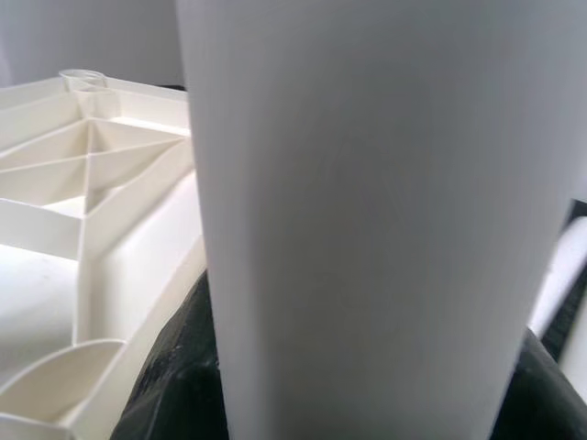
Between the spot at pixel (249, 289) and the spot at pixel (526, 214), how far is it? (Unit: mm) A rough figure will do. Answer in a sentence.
I get 41 mm.
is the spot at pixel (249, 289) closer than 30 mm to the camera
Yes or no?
no
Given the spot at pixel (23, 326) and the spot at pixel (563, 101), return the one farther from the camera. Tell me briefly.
Looks like the spot at pixel (23, 326).
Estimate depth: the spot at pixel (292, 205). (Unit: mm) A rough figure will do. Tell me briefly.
50 mm, roughly.
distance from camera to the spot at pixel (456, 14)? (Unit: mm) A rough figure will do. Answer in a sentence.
The camera is 41 mm from the spot at pixel (456, 14).
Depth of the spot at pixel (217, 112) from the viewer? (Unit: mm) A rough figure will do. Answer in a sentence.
It's about 50 mm away.
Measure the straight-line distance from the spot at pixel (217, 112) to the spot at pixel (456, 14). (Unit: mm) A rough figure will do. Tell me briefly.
Roughly 31 mm in a straight line.
